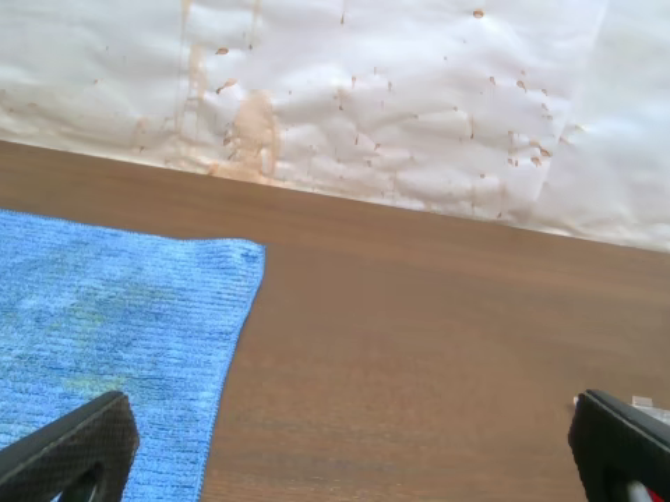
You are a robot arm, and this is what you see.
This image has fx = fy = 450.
the depth at the spot at (630, 117) in inches?
21.9in.

The spot at (172, 421) or the spot at (652, 430): which one is farther away from the camera?
The spot at (172, 421).

Need depth of the spot at (423, 223) from the camera. (Unit: inches)
22.9in.

What is the depth value of the spot at (503, 370) in inches?
14.5in.

How far away from the viewer does the spot at (616, 126) sit in inches?
22.1in.

What's the depth to the spot at (84, 439) in inches?
3.3in.

